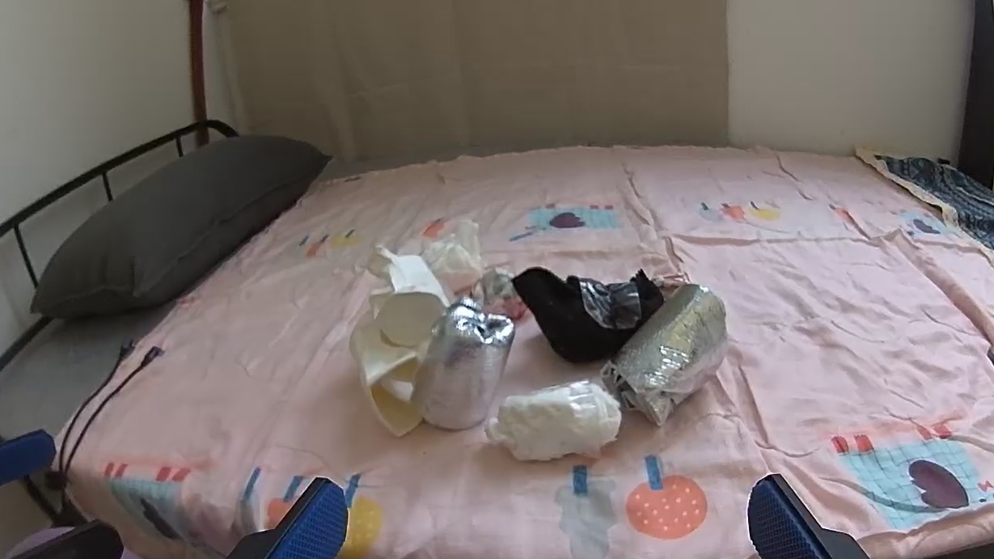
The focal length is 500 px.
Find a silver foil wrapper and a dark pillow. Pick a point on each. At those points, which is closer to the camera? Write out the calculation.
Silver foil wrapper: pixel (674, 353), depth ≈ 30.9 cm
Dark pillow: pixel (148, 243), depth ≈ 51.4 cm
Comparison: 30.9 < 51.4
Closer to the camera: silver foil wrapper
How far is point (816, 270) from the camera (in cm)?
48.4
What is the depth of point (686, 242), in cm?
53.9
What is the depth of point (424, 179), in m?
0.868
